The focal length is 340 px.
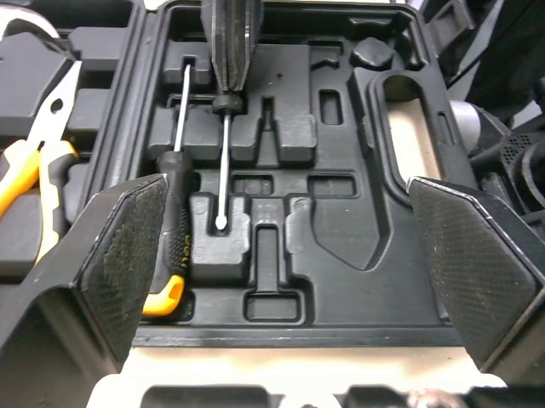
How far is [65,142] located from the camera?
7.09 inches

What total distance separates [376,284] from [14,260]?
0.170 metres

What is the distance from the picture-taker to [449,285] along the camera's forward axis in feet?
0.267

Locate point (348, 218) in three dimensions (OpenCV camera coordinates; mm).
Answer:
(41, 8, 180)

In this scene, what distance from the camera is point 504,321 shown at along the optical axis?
63 mm

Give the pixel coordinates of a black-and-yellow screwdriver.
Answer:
(174,183)

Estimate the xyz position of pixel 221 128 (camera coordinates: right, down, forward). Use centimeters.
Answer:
(-3.0, -4.3, 19.5)

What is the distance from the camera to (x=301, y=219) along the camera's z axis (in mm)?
176

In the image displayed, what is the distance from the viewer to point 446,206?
0.081 metres

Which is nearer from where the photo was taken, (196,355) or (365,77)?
(196,355)

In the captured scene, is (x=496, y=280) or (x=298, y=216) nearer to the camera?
(x=496, y=280)

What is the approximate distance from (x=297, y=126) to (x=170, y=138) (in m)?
0.074

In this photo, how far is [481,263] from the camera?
6.8 cm

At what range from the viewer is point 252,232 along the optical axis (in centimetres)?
17.3

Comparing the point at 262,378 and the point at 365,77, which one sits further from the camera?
the point at 365,77

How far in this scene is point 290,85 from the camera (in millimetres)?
214

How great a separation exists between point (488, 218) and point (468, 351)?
0.030 metres

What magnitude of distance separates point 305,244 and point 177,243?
6.2cm
